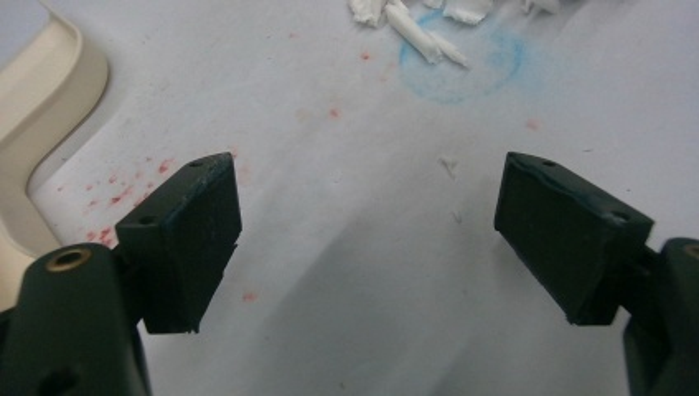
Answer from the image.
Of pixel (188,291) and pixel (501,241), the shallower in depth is pixel (188,291).
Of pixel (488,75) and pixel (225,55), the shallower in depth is pixel (488,75).
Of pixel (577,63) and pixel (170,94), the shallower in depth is pixel (577,63).
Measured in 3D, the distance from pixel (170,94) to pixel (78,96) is 1.8 inches.
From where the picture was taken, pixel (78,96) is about 6.7 inches away.
